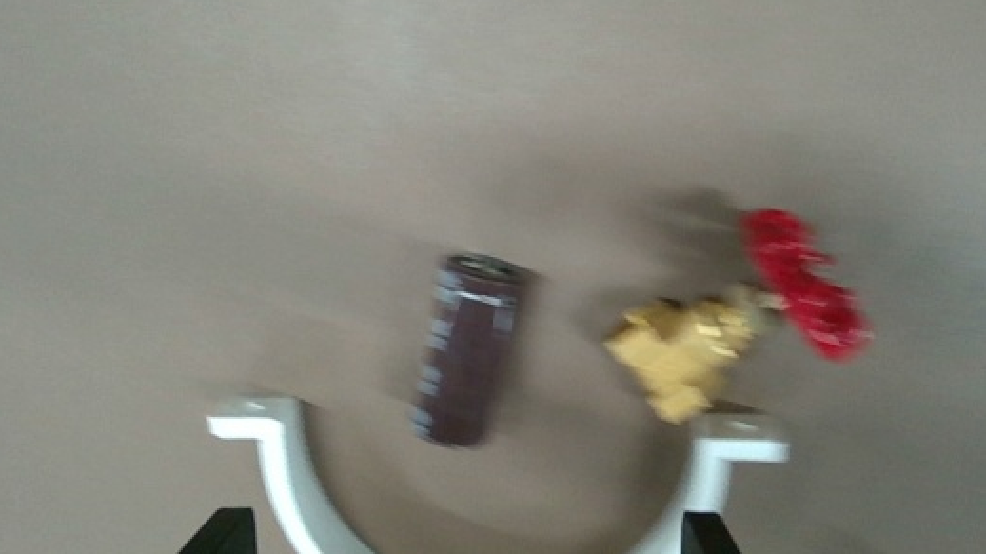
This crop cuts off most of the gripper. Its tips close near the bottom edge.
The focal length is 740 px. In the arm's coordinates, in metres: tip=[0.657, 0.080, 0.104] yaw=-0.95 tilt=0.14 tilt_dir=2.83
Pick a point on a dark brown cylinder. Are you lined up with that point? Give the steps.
Dark brown cylinder: at (471, 347)
Going straight down, the gripper lands at: (519, 390)
Gap right in the image: about -0.014 m
Gap up in the image: about 0.023 m
Image right, in the arm's axes = (cos(yaw), sin(yaw)) = (cos(-0.95), sin(-0.95)) = (0.582, -0.813)
Image up, in the arm's axes = (-sin(yaw), cos(yaw)) = (0.813, 0.582)
Move = gap right * image right + gap up * image up = -0.014 * (0.582, -0.813) + 0.023 * (0.813, 0.582) = (0.011, 0.025) m
New position = tip + move = (0.657, 0.080) + (0.011, 0.025) = (0.668, 0.105) m
Length of the move = sqrt(0.011^2 + 0.025^2) = 0.027 m
Lined up (within 0.02 m)? 0.027 >= 0.02, so no
